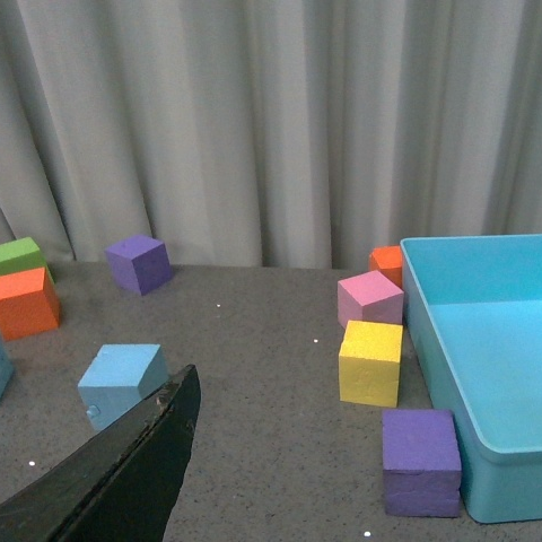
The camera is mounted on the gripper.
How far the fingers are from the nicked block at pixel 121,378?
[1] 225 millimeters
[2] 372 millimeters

[2]

